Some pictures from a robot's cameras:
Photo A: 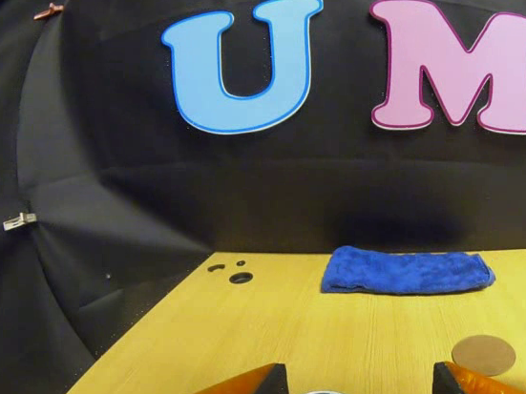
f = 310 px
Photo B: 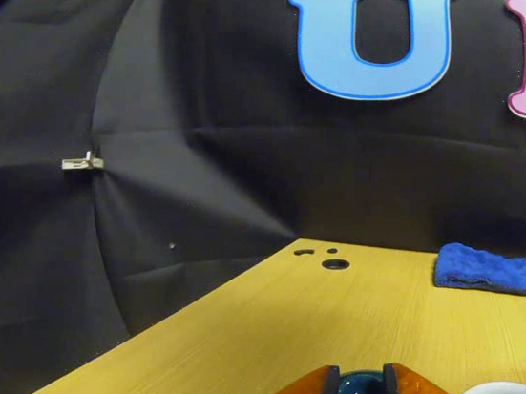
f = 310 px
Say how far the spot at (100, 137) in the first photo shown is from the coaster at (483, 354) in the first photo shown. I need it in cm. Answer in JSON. {"value_cm": 96.2}
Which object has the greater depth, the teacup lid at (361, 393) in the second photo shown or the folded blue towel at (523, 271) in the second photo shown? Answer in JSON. {"value": "folded blue towel"}
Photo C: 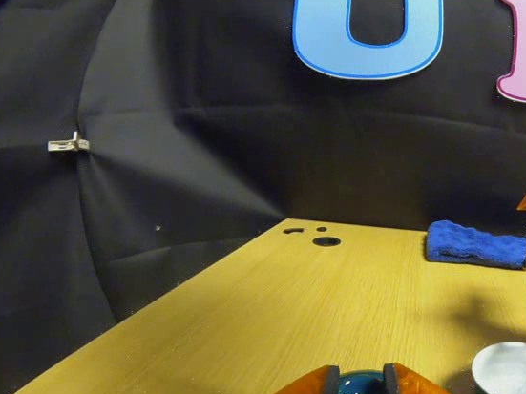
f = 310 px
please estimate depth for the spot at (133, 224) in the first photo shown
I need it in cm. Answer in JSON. {"value_cm": 79.8}
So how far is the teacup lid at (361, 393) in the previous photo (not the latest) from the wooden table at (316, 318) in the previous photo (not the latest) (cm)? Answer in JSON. {"value_cm": 30.3}
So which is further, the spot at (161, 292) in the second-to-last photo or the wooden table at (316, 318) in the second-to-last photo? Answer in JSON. {"value": "spot at (161, 292) in the second-to-last photo"}
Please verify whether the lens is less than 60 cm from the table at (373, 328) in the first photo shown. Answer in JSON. {"value": true}
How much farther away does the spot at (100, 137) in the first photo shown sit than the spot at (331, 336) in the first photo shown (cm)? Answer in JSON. {"value_cm": 30.7}
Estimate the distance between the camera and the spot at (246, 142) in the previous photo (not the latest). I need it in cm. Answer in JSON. {"value_cm": 69.1}
